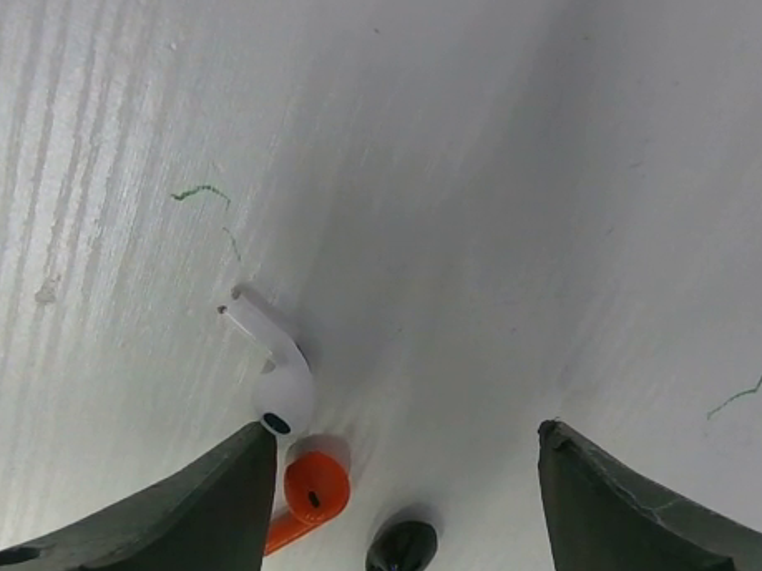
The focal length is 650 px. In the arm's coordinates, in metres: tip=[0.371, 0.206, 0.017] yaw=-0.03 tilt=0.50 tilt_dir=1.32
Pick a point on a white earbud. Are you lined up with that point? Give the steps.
White earbud: pixel (284, 395)
Spot straight below the gripper: (404, 422)
Gap right in the picture ≈ -0.027 m
Gap up in the picture ≈ 0.008 m
Picture right, in the arm's axes = (cos(yaw), sin(yaw)) = (cos(-0.03), sin(-0.03)) = (1.000, -0.030)
Picture up, in the arm's axes = (-sin(yaw), cos(yaw)) = (0.030, 1.000)
Move = gap right * picture right + gap up * picture up = -0.027 * (1.000, -0.030) + 0.008 * (0.030, 1.000) = (-0.027, 0.009) m
Target = tip + move = (0.371, 0.206) + (-0.027, 0.009) = (0.344, 0.215) m
Distance to move = sqrt((-0.027)^2 + 0.009^2) = 0.028 m
Lined up (within 0.02 m)? 0.028 >= 0.02, so no
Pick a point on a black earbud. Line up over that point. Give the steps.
Black earbud: pixel (399, 556)
Spot straight below the gripper: (404, 422)
Gap right in the picture ≈ -0.003 m
Gap up in the picture ≈ -0.034 m
Picture right, in the arm's axes = (cos(yaw), sin(yaw)) = (cos(-0.03), sin(-0.03)) = (1.000, -0.030)
Picture up, in the arm's axes = (-sin(yaw), cos(yaw)) = (0.030, 1.000)
Move = gap right * picture right + gap up * picture up = -0.003 * (1.000, -0.030) + (-0.034) * (0.030, 1.000) = (-0.004, -0.034) m
Target = tip + move = (0.371, 0.206) + (-0.004, -0.034) = (0.367, 0.172) m
Distance to move = sqrt((-0.004)^2 + (-0.034)^2) = 0.034 m
Lined up already (within 0.02 m)? 0.034 >= 0.02, so no
